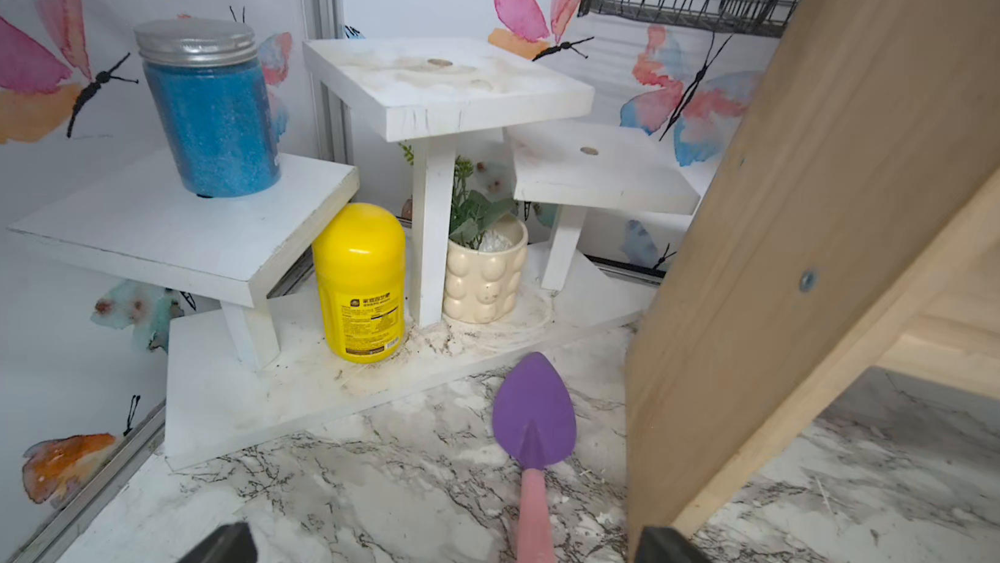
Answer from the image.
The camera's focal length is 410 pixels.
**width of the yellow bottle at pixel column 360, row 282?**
0.067m

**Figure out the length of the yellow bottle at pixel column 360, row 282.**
0.127m

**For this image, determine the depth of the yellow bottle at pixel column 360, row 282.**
0.309m

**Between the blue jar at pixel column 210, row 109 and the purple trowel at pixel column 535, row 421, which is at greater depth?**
the purple trowel

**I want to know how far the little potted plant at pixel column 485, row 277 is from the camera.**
0.381m

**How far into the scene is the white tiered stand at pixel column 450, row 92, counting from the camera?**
0.232m

